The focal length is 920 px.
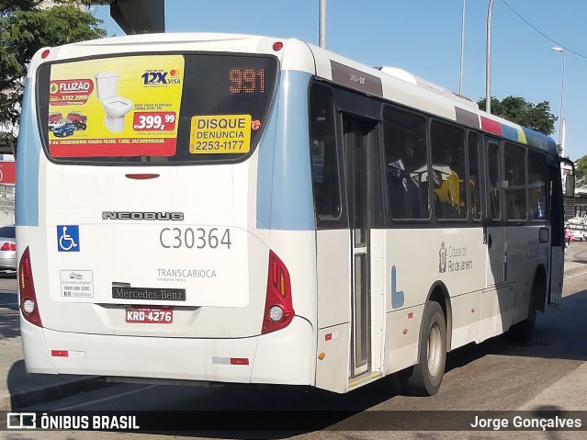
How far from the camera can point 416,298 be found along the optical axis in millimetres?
9601

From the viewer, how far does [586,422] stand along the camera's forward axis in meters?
8.67

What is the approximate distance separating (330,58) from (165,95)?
145 centimetres

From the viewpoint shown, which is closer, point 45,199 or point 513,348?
point 45,199

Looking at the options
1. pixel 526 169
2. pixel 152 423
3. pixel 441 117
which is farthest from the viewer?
pixel 526 169

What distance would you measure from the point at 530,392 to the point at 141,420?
14.3ft

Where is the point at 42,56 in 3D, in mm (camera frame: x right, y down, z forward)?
(-2205, -1438, 8087)

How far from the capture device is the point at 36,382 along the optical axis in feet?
32.6

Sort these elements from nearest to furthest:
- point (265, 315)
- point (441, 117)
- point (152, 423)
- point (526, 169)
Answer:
point (265, 315), point (152, 423), point (441, 117), point (526, 169)

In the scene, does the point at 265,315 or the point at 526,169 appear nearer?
the point at 265,315

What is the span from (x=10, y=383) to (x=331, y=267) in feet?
14.0

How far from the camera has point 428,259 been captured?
32.7 feet

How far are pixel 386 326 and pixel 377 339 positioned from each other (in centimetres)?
19

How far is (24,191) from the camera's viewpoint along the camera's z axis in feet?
25.8

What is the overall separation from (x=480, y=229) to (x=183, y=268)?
5.65m

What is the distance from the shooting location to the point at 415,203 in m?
9.69

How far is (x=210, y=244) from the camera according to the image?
7.21m

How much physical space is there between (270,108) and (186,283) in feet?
5.02

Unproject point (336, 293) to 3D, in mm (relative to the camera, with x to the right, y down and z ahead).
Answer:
(360, 613, 7672)

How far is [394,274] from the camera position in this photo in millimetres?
8984

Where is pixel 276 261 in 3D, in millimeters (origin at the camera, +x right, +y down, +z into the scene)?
(-128, 319, 7106)

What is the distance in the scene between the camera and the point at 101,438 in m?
8.09

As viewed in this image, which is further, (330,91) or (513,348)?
(513,348)
